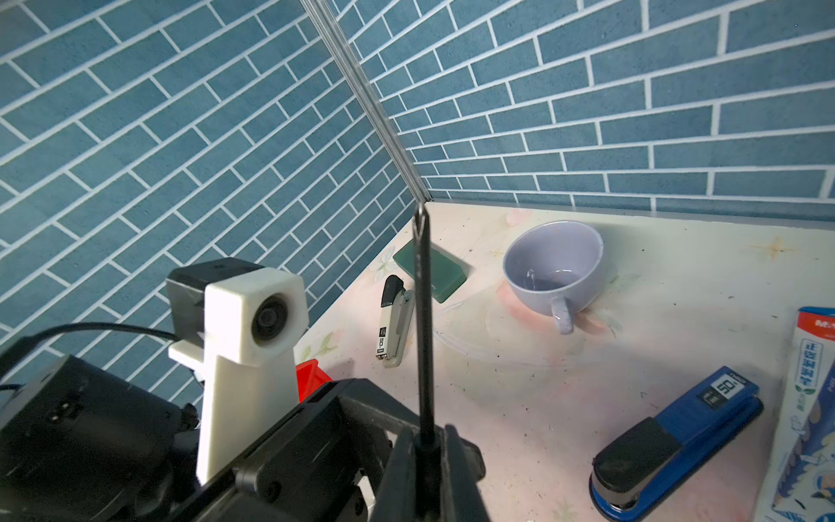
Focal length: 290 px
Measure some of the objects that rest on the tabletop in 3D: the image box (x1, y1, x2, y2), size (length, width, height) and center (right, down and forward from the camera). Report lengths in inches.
- purple mug: [503, 221, 605, 335]; [5.3, 4.6, 3.1]; [7.2, 1.0, 15.1] in

